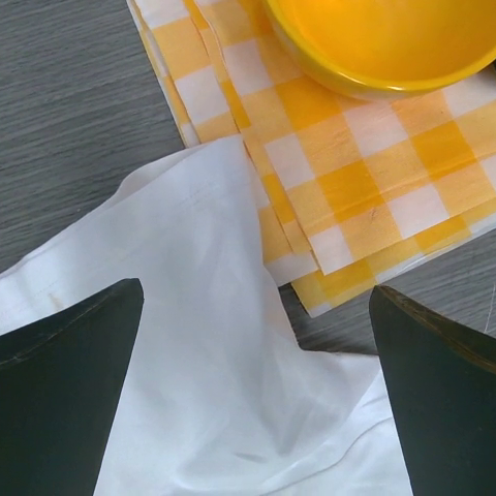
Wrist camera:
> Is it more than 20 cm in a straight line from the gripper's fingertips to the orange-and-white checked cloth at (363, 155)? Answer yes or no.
no
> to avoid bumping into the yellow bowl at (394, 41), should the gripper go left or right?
left
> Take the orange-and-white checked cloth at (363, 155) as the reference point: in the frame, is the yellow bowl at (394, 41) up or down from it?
up
